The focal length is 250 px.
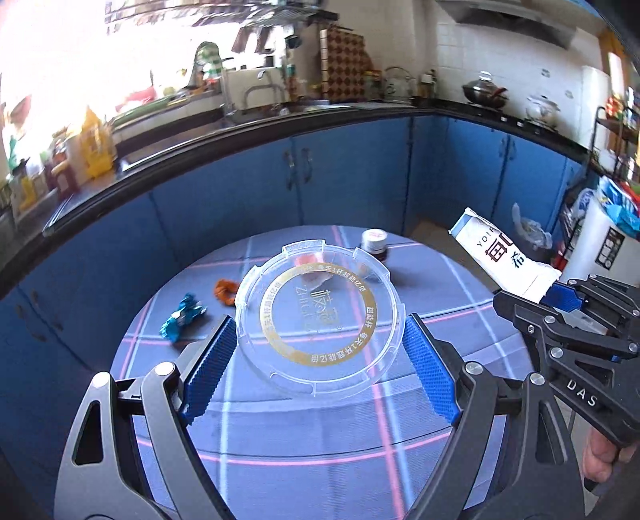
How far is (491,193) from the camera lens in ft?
3.765

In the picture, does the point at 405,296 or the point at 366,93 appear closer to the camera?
the point at 405,296

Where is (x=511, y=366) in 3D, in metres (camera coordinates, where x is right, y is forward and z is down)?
(0.239, 0.214, 0.135)

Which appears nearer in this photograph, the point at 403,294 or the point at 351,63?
the point at 403,294

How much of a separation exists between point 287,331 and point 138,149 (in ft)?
3.166

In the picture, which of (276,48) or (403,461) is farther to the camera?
(276,48)

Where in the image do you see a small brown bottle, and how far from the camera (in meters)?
(374,244), 0.322 meters

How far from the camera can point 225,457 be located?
17.2 cm

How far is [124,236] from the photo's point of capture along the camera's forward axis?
369mm

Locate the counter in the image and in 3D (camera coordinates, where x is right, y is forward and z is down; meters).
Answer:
(240, 132), at (-0.174, 0.479, -0.277)

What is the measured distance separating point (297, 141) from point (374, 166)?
1.363 feet

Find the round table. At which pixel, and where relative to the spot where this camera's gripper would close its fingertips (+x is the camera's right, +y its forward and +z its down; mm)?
(280, 432), offset (-38, 67, 138)

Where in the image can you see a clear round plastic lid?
(318, 320)

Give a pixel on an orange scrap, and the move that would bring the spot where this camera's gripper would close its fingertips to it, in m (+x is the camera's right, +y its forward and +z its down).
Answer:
(225, 290), offset (-0.136, 0.209, 0.013)

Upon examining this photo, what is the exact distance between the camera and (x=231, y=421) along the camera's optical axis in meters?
0.205

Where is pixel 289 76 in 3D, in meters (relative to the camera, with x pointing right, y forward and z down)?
(-0.144, 0.966, -0.884)

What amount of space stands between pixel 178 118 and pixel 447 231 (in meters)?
1.644

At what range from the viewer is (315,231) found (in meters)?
0.466

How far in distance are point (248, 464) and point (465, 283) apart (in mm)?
372

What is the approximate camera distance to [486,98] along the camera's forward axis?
38.66 inches

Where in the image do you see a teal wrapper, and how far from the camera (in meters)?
[182,316], 0.288 meters

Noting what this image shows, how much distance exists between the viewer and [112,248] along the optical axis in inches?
14.02

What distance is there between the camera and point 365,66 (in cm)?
108.4
